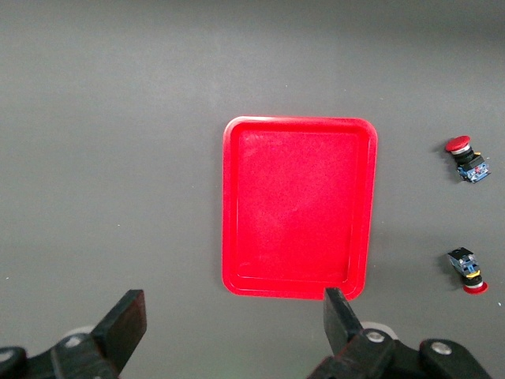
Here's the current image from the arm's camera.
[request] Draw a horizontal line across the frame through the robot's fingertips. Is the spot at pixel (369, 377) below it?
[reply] Yes.
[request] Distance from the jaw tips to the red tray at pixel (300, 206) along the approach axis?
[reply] 410 mm ahead.
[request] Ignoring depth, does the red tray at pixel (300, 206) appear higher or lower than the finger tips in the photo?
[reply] In the photo, the red tray at pixel (300, 206) appears higher than the finger tips.
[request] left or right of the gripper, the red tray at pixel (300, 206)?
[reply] It's right for the red tray at pixel (300, 206).
